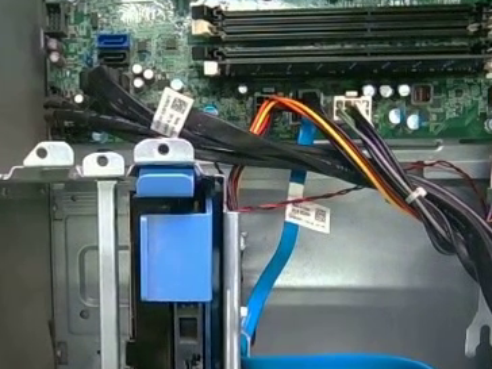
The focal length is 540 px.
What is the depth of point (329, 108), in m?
0.272
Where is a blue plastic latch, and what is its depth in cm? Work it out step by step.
Position in the image: (175, 241)
Opposite edges: (175, 215), (175, 302)
Span in the image = 302 - 215 = 87 px
Real span ≈ 2.6 cm
Depth = focal length × real span / span in the image = 540 × 2.6 / 87 = 16.1 cm
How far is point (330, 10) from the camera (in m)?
0.277
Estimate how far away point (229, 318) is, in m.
0.172
